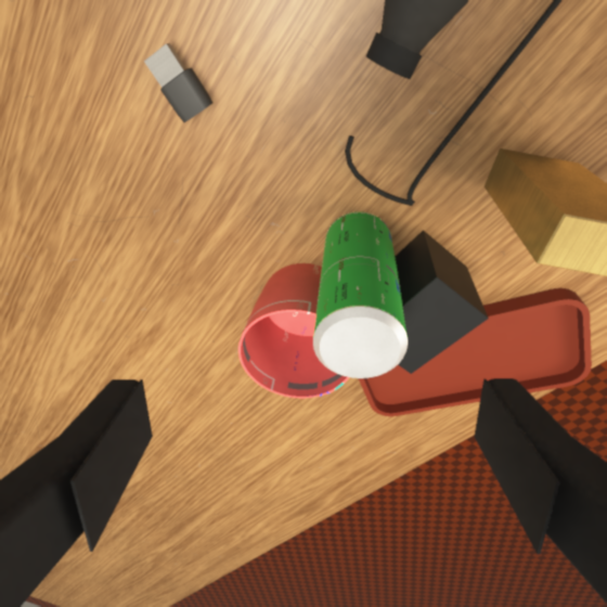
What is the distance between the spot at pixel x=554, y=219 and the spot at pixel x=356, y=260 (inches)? 4.3 inches
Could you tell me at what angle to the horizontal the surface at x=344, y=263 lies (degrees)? 90 degrees
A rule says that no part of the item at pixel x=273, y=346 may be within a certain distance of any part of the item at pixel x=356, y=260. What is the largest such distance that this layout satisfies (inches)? 0.2 inches
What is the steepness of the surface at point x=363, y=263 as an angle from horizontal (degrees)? 90 degrees
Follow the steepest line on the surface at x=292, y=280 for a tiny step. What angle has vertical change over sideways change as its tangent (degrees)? 85 degrees
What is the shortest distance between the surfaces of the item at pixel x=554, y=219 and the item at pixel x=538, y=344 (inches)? 3.1 inches
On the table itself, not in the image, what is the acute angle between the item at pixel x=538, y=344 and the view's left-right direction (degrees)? 22 degrees
